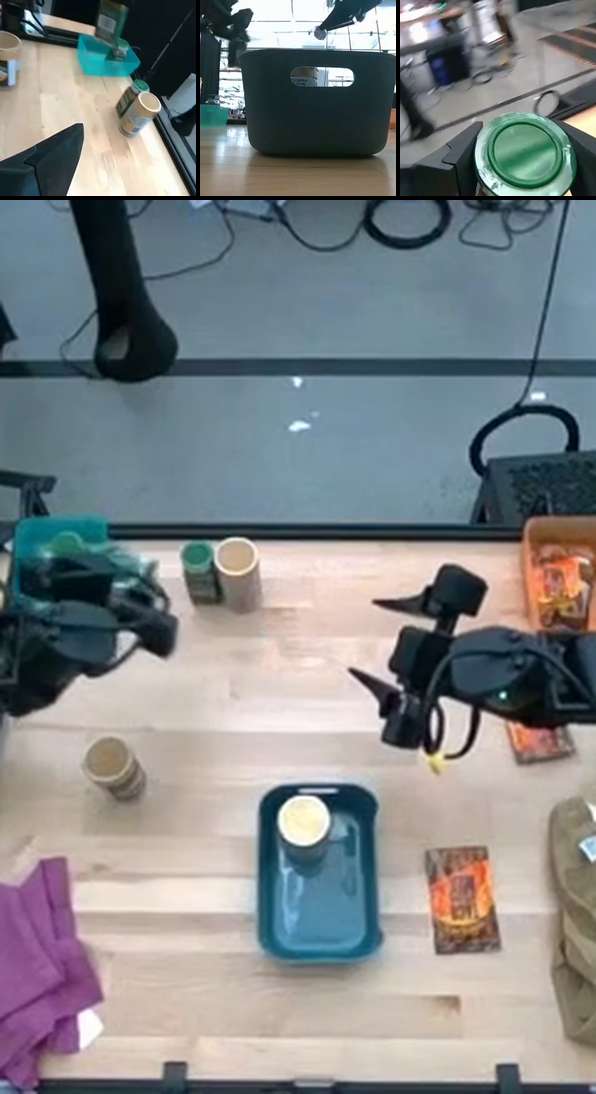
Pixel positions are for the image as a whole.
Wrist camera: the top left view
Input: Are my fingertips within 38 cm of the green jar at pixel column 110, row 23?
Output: yes
